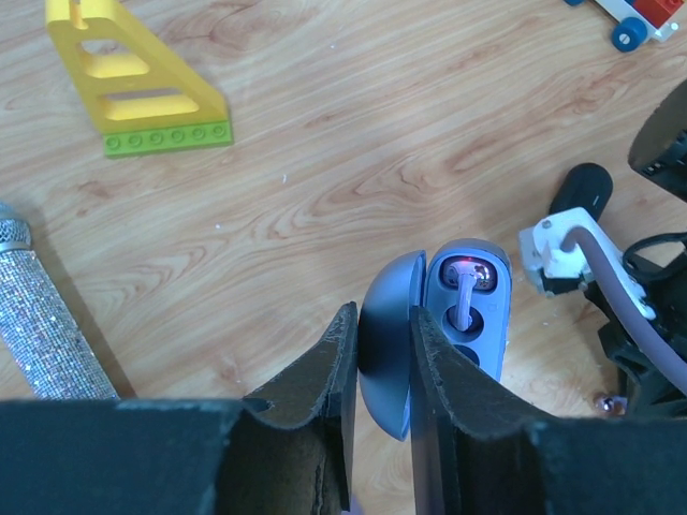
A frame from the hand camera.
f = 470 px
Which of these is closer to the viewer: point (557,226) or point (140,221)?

Point (557,226)

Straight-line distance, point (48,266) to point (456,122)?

34.0 cm

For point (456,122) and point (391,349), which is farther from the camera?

Point (456,122)

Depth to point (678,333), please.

24.0 cm

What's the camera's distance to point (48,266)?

36.9 cm

